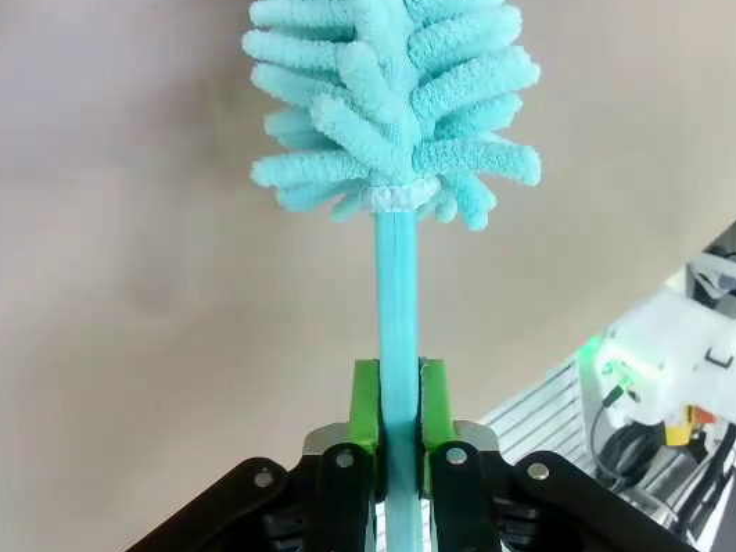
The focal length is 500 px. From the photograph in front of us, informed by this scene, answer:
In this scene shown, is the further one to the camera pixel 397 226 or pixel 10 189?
pixel 10 189

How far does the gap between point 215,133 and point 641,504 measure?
82.7 cm

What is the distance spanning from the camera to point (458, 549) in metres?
0.08

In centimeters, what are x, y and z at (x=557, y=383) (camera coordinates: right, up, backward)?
(23.0, -13.2, -57.5)

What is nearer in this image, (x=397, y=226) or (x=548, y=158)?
(x=397, y=226)

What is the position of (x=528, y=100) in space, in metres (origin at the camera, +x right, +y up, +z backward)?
(0.095, 0.104, -0.275)

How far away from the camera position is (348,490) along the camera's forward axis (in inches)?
3.79

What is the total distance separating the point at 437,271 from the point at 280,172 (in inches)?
7.30

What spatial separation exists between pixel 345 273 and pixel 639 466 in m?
0.71

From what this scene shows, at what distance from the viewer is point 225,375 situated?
0.24 m

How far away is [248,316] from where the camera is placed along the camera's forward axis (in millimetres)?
241

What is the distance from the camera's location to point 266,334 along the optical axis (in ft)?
0.81

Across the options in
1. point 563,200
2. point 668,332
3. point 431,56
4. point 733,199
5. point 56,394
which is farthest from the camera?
point 668,332

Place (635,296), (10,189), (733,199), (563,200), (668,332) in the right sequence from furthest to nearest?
(668,332), (733,199), (635,296), (563,200), (10,189)

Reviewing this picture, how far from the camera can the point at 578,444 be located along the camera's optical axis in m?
0.64

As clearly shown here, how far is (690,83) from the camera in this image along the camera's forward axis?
13.46 inches

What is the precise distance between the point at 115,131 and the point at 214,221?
61 mm

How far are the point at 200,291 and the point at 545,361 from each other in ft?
0.80

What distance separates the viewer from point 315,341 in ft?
0.86

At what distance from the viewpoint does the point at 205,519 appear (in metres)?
0.09

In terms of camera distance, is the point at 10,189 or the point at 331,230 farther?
the point at 331,230

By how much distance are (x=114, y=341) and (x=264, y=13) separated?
17.5cm

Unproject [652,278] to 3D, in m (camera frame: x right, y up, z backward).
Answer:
(0.240, -0.003, -0.379)
